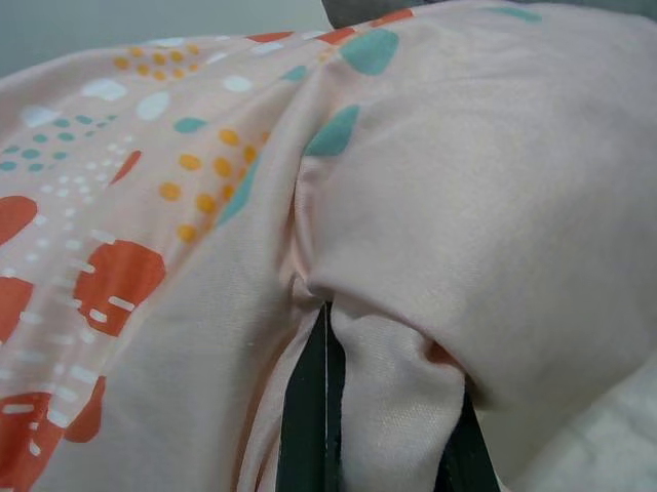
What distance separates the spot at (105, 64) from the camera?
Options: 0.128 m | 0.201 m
0.201 m
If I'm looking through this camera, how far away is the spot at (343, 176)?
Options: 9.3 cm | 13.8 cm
9.3 cm
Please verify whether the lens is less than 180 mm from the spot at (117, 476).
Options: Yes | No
Yes
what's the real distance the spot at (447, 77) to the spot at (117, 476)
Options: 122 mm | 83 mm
122 mm
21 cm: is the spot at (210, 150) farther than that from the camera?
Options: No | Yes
No
